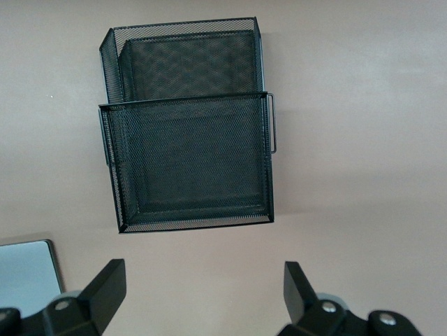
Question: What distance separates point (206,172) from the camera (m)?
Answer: 0.55 m.

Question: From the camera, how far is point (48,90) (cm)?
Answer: 53 cm.

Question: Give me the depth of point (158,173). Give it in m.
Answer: 0.55 m from the camera.

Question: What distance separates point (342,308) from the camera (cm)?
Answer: 10 cm, roughly.

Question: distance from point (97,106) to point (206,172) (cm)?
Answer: Close to 26 cm.

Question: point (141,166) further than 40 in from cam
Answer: No

